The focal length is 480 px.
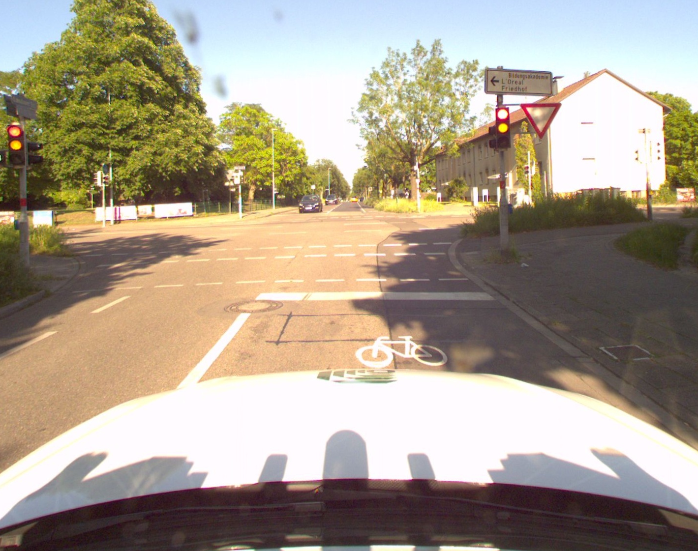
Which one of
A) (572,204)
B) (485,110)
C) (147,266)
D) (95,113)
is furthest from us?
(485,110)

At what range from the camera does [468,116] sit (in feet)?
130

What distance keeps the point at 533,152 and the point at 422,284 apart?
1113 inches

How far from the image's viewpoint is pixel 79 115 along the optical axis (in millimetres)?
27531

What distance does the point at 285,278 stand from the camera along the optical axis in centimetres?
853

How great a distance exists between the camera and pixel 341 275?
8.74m

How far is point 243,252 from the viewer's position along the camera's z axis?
41.0ft

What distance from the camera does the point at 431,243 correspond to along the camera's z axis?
1343 centimetres

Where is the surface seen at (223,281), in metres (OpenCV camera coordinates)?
(-2.20, 0.07, 8.46)

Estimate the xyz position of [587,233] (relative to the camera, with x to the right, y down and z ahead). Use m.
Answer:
(5.86, -1.04, 11.76)

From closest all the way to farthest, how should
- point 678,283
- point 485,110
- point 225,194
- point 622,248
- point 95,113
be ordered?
point 678,283 → point 622,248 → point 95,113 → point 485,110 → point 225,194

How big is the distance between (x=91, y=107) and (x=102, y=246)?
661 inches

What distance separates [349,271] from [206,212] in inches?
1080

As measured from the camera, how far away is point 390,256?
1098 cm

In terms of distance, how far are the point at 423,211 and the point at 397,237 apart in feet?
59.4

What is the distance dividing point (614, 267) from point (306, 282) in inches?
205

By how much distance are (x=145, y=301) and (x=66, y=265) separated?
6157 millimetres

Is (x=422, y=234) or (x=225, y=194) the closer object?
(x=422, y=234)

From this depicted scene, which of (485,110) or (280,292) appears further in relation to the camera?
(485,110)

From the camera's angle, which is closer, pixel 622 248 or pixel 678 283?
pixel 678 283

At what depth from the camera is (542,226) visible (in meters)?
14.0

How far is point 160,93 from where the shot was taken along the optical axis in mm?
31782

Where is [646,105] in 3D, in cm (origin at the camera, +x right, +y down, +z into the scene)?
(2304, -1297, 3533)
